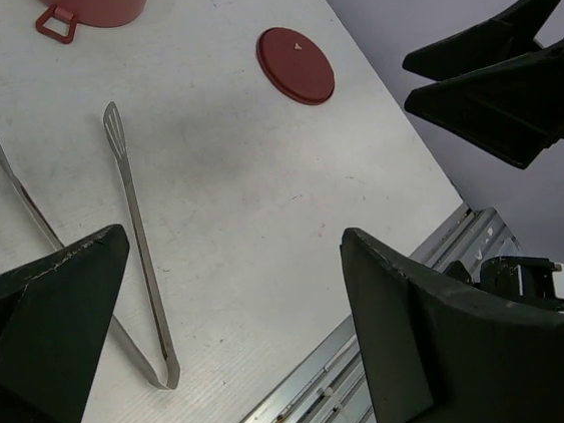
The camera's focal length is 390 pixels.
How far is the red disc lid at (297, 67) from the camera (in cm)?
59.8
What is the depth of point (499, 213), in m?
0.718
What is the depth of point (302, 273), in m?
0.465
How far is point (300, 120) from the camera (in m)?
0.570
